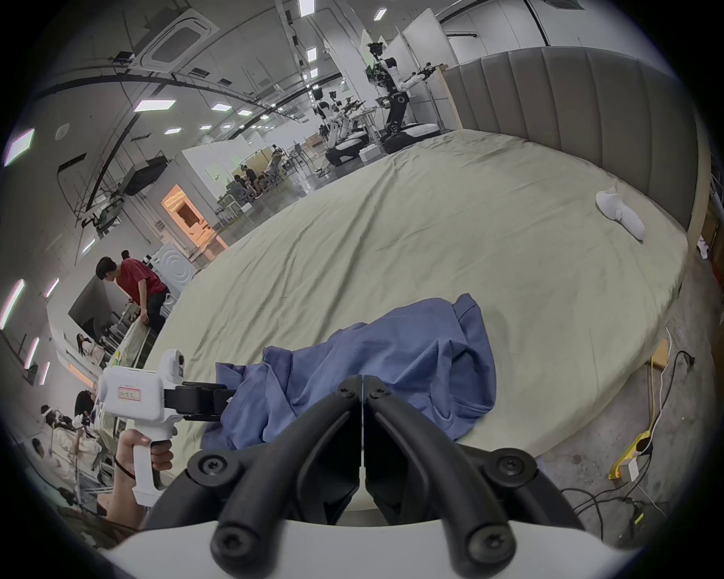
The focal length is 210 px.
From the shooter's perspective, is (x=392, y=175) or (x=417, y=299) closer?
(x=417, y=299)

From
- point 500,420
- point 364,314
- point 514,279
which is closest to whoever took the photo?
point 500,420

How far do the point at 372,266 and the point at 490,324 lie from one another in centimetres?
22.3

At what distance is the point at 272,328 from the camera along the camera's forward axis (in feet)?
1.248

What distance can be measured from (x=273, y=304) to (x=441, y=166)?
0.620 m

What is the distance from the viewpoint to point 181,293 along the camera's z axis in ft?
3.507

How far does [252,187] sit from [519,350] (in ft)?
24.483

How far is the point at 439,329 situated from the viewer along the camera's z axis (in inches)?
7.73

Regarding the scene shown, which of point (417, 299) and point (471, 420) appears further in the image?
point (417, 299)

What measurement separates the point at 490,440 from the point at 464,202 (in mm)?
421

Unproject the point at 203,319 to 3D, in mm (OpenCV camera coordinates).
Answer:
(-527, 97, 581)

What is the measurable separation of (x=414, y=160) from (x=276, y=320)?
751mm

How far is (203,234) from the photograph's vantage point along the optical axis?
243.75 inches

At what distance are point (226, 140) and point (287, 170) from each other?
2.735m

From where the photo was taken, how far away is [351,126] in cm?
335.5

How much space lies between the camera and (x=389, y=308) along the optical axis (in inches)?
11.87

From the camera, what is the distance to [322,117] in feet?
9.781

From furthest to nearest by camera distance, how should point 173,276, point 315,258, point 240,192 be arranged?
point 240,192 → point 173,276 → point 315,258

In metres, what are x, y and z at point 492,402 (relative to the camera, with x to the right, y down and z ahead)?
(0.113, 0.097, 0.147)

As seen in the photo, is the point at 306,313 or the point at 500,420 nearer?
the point at 500,420

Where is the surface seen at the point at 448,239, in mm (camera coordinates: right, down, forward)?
(149, -87, 344)

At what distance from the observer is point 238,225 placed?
4471mm

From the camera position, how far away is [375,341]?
0.209 metres
